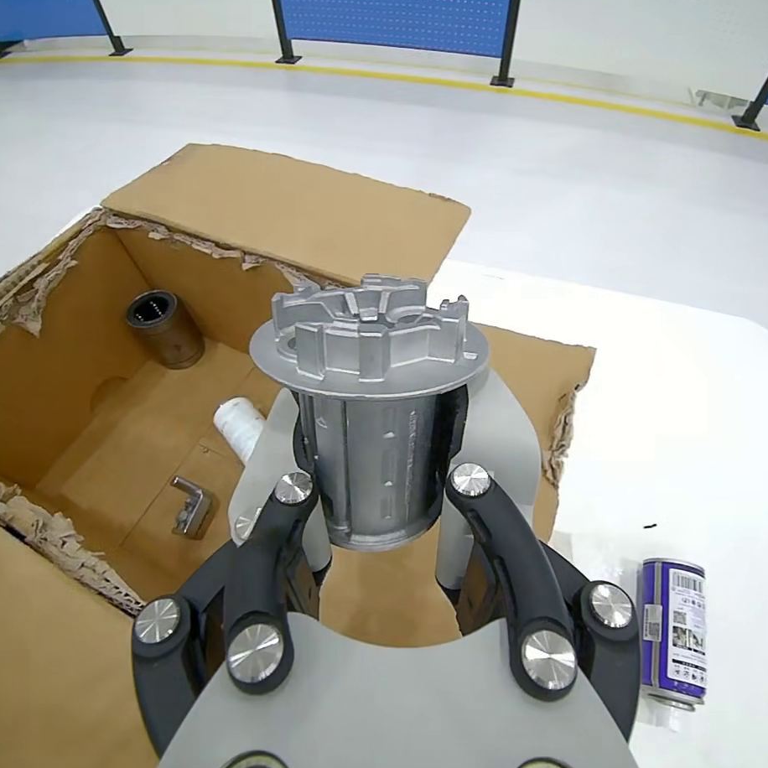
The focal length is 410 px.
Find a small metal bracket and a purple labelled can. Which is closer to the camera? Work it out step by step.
Small metal bracket: pixel (190, 506), depth ≈ 34.7 cm
Purple labelled can: pixel (673, 630), depth ≈ 27.6 cm
Depths: 27.6 < 34.7
Closer to the camera: purple labelled can
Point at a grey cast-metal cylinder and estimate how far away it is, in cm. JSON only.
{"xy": [372, 387], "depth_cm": 8.6}
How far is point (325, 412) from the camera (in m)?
0.092
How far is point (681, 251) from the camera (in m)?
1.587
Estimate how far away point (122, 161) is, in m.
1.965
